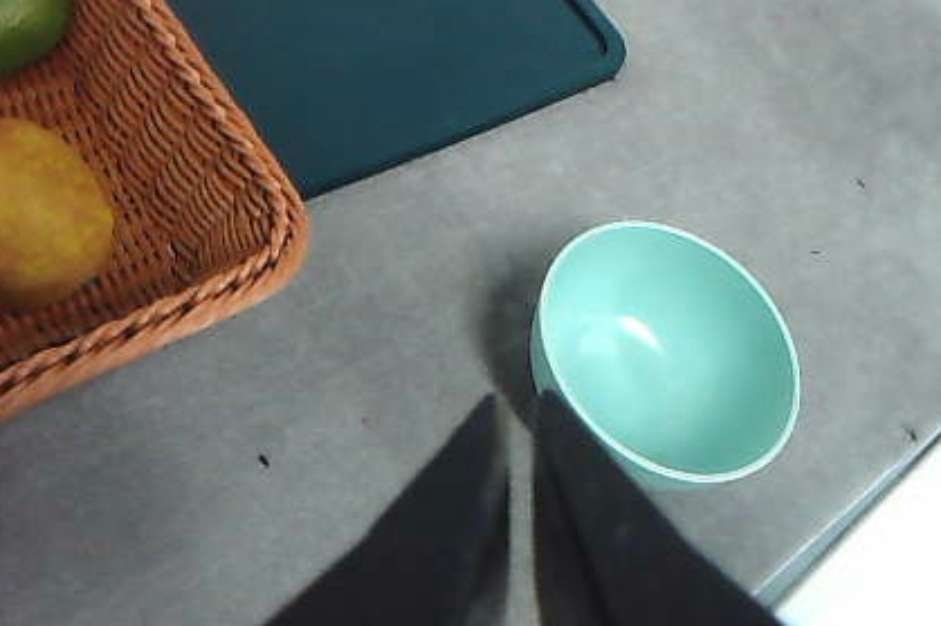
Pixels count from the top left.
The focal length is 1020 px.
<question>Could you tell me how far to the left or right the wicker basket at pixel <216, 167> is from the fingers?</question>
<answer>left: 12.2 centimetres</answer>
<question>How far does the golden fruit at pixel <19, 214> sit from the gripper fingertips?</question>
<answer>29.3 centimetres</answer>
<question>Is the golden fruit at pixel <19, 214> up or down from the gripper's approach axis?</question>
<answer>down</answer>
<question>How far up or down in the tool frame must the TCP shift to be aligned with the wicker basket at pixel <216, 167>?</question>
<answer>down: 6.6 centimetres</answer>
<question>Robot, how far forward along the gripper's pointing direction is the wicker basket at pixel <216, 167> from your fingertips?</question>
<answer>27.3 centimetres</answer>
